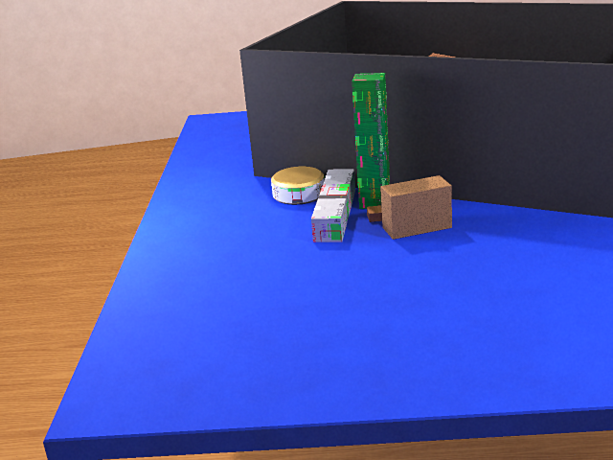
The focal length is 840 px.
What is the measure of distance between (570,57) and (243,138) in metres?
0.626

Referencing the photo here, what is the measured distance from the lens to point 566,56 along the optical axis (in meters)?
1.515

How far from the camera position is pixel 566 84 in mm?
1145

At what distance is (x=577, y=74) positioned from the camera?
113.3 cm

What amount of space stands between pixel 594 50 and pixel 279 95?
57.9 centimetres

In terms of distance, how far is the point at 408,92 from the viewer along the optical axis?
125.6cm

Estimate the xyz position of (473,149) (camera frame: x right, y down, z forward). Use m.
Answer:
(0.248, -0.119, 1.247)

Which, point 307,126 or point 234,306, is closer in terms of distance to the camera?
point 234,306

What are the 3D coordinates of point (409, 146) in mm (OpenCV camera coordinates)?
(159, -129, 1293)

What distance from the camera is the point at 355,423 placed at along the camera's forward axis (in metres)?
0.831

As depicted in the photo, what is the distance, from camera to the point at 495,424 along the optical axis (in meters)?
0.829

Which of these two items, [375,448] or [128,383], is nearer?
[128,383]

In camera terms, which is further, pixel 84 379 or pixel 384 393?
pixel 84 379

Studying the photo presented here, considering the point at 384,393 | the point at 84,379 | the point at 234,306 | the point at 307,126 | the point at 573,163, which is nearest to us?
the point at 384,393

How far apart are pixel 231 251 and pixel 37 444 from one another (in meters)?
1.113

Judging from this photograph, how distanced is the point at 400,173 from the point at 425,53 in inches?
16.31

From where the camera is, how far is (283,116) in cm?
137.5

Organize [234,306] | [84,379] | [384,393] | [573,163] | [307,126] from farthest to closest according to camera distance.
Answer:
[307,126] → [573,163] → [234,306] → [84,379] → [384,393]

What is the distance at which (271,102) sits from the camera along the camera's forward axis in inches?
54.06

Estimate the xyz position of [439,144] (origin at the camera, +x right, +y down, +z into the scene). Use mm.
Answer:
(201, -130, 1268)

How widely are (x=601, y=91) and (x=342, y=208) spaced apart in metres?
0.386

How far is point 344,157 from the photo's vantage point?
1.355 metres

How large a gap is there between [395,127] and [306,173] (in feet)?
0.534
